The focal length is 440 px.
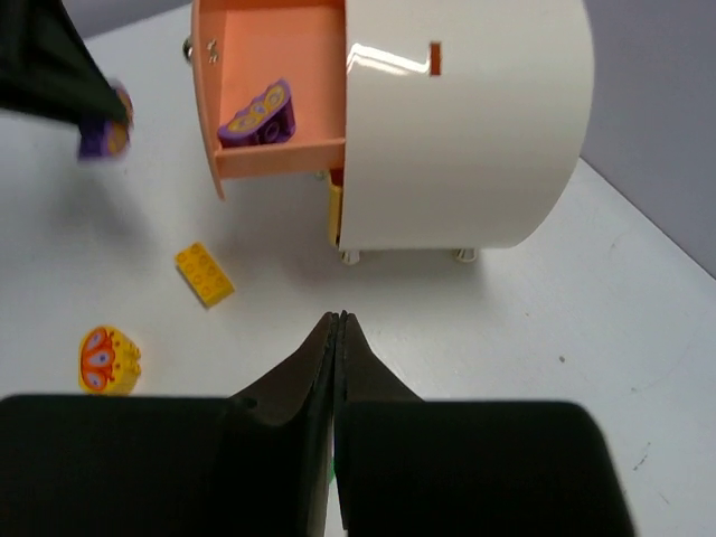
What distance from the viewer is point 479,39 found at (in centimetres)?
27.7

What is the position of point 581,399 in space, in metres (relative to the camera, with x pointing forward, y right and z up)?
(0.424, 0.217, -0.122)

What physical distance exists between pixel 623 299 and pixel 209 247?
456 mm

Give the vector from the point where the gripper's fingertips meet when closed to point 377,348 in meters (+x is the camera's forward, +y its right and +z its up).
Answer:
(0.287, 0.025, -0.056)

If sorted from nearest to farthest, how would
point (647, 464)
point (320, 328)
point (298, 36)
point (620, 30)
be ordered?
point (320, 328) < point (298, 36) < point (647, 464) < point (620, 30)

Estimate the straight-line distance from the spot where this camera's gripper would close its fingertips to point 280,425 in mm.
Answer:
107

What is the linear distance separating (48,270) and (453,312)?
1.402 ft

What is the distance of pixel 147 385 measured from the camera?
0.409m

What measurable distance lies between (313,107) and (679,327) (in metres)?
0.442

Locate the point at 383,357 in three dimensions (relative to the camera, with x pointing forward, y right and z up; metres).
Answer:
(0.433, 0.024, -0.081)

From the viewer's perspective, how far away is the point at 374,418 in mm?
33

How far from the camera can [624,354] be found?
44.8cm

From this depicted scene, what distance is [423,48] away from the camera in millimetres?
273

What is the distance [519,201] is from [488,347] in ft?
0.567

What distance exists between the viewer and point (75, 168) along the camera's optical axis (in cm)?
51.5

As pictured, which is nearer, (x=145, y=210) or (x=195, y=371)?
(x=195, y=371)

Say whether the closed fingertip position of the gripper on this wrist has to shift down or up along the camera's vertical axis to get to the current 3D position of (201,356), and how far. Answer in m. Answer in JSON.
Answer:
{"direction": "down", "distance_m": 0.062}

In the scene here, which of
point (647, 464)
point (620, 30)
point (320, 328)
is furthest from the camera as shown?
point (620, 30)

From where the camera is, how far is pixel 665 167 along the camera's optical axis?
0.487m

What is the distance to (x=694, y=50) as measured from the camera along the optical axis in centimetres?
41.0

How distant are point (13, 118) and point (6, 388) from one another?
35.0 cm

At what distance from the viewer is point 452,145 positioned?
29.0cm

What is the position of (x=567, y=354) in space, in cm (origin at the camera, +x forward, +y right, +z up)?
(44.4, 21.4, -8.0)

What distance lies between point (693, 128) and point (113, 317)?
2.031ft

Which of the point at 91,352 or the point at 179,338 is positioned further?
the point at 179,338

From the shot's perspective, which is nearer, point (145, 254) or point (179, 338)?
point (179, 338)

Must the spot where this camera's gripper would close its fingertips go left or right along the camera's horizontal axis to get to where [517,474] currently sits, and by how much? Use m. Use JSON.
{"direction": "right", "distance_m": 0.017}
